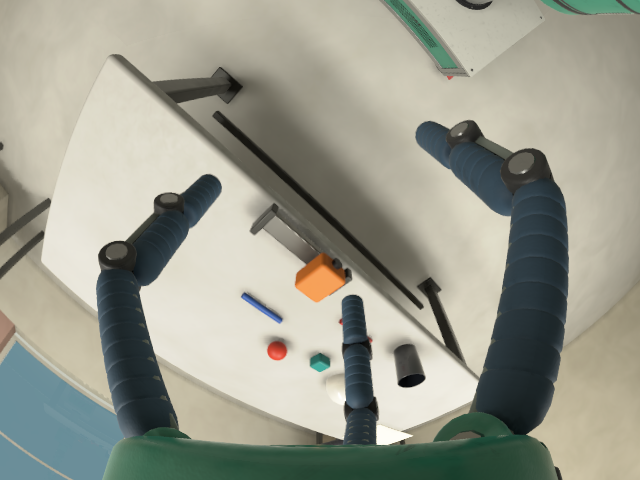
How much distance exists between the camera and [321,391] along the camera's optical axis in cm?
97.6

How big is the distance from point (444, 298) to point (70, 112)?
263.7 cm

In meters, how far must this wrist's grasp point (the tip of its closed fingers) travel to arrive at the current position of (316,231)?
0.479

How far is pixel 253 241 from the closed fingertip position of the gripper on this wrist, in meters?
0.489

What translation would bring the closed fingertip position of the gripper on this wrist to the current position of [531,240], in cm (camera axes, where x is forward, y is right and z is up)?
(-11.7, 4.0, -1.5)

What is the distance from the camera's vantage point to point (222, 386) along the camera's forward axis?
0.985 meters

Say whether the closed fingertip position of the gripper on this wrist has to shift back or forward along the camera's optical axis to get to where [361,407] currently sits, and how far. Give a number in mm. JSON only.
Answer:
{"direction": "back", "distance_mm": 32}

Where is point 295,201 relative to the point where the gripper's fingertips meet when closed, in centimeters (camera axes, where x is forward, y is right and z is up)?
(125.9, -12.8, 17.8)

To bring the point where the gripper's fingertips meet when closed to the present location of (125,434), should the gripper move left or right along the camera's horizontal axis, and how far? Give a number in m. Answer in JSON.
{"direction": "left", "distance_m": 0.050}

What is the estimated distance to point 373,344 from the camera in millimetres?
819

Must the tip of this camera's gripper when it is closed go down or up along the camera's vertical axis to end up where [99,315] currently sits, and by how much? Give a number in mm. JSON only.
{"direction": "down", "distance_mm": 37}

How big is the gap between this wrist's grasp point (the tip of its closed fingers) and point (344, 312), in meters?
0.068

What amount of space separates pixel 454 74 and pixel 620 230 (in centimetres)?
215.8

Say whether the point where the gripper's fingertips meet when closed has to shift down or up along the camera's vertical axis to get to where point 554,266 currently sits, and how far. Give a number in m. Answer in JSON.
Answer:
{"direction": "down", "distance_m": 0.020}

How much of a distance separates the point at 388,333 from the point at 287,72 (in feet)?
3.608

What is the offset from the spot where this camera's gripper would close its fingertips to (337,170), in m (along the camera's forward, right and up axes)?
(1.171, 0.078, 0.316)

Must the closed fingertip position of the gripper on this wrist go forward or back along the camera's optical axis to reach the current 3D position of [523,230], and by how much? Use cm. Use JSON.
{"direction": "back", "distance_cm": 11.3}

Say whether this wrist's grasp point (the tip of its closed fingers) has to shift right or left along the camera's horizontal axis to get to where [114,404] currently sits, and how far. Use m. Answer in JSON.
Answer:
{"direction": "left", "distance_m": 0.056}

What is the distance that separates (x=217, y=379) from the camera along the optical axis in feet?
3.141

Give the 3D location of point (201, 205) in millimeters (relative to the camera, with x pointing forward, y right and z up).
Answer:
(131, -58, 17)
